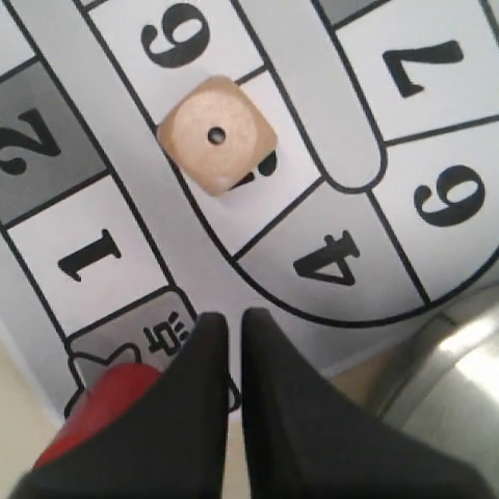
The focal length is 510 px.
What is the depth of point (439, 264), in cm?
18.2
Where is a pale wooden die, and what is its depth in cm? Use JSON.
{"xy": [215, 134], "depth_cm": 15.2}
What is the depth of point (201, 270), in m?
0.187
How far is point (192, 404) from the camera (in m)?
0.075
